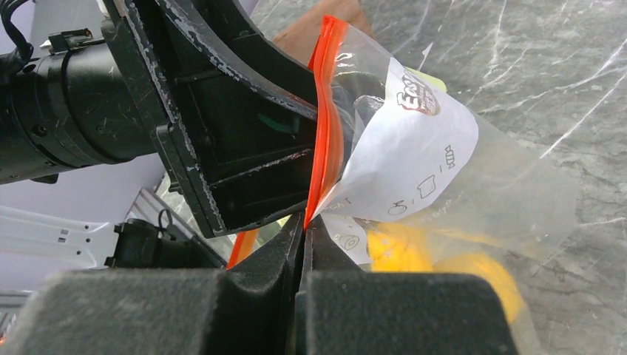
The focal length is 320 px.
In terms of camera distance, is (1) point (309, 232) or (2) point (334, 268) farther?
(1) point (309, 232)

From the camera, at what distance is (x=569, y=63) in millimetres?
341

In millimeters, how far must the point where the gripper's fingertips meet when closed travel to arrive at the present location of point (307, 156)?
30

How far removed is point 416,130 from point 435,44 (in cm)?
37.3

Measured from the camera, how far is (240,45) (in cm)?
13.3

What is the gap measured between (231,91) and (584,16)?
0.423 m

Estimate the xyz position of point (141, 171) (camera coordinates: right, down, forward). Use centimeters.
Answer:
(-43.3, -1.2, 77.7)

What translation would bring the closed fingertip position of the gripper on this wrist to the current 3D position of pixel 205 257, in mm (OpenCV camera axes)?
(-191, 122, 406)

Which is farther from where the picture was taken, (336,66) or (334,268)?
(336,66)

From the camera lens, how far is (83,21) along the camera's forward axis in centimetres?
36.3

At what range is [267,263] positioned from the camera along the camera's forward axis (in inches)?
3.26

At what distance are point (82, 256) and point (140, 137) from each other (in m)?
0.396

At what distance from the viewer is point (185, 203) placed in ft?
2.176

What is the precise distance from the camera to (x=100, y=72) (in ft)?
0.448

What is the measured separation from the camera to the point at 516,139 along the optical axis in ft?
1.135

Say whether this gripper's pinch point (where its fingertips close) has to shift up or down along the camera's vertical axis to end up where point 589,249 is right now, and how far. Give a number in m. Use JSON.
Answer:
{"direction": "down", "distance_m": 0.046}

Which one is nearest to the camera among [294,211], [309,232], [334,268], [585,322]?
[334,268]

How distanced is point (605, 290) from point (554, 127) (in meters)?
0.159

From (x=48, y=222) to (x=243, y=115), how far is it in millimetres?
437

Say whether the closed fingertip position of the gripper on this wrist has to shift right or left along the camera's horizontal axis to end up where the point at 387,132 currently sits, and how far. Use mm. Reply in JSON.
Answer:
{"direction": "right", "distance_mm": 34}

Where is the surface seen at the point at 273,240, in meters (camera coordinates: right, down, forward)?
(-0.014, 0.021, 0.102)

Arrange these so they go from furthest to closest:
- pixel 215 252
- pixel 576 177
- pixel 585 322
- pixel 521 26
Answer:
pixel 215 252 → pixel 521 26 → pixel 576 177 → pixel 585 322

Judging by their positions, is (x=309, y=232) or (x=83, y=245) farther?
(x=83, y=245)

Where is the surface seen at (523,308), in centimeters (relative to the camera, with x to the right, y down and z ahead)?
(18.7, 12.2, 29.1)

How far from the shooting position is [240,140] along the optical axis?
0.129 m

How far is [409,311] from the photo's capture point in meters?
0.030

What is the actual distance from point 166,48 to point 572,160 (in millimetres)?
363
